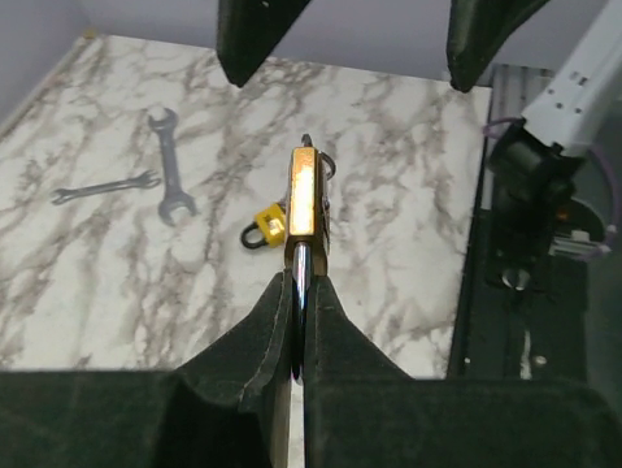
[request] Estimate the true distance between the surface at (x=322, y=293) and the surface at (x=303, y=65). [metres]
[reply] 0.776 m
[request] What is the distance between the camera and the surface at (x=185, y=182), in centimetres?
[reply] 70.7 cm
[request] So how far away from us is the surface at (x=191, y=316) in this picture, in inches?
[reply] 23.1 in
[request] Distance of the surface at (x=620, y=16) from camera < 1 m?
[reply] yes
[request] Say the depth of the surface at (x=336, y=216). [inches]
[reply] 25.8 in
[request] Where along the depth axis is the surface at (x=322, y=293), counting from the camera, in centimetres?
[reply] 12.8 cm
